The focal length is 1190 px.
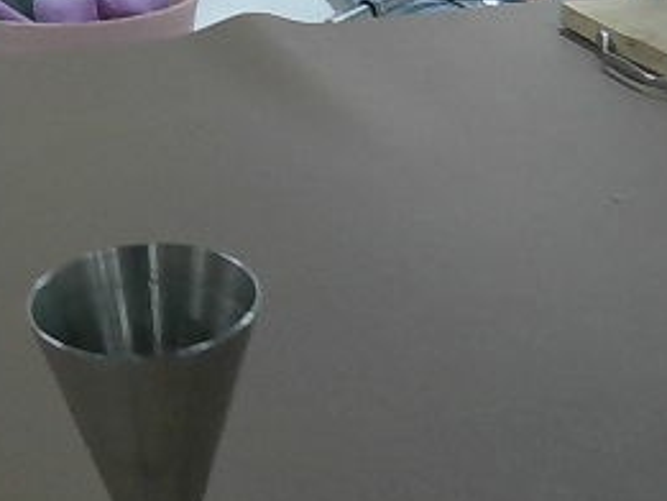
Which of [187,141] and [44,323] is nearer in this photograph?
[44,323]

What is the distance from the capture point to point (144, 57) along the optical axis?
2.544 feet

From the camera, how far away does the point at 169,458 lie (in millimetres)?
248

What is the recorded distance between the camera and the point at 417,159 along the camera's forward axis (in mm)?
619

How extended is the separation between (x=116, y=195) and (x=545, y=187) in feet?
0.691

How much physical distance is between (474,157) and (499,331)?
17.6cm

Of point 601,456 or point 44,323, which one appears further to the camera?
point 601,456

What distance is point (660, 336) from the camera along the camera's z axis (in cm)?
46.1

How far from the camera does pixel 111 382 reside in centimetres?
23.1

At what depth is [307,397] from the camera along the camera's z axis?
1.393 feet

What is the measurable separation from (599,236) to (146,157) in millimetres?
237

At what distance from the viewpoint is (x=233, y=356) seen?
0.792 ft

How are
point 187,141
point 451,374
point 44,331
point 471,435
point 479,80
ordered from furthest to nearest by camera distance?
point 479,80 > point 187,141 > point 451,374 > point 471,435 > point 44,331

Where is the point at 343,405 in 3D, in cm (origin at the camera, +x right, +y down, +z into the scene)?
(0.4, 5.3, 42.0)

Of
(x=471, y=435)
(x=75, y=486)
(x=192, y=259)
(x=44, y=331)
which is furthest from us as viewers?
(x=471, y=435)

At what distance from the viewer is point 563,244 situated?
0.531 meters

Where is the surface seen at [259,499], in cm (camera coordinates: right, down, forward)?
(-2.3, 7.7, 37.5)

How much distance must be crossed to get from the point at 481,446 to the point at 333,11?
0.928m

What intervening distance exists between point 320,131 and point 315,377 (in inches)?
9.72

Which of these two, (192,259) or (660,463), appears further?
(660,463)

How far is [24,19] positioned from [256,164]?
354mm

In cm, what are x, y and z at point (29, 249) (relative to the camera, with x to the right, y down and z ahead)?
(-13.5, -0.1, 52.9)

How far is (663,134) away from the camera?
0.652 metres
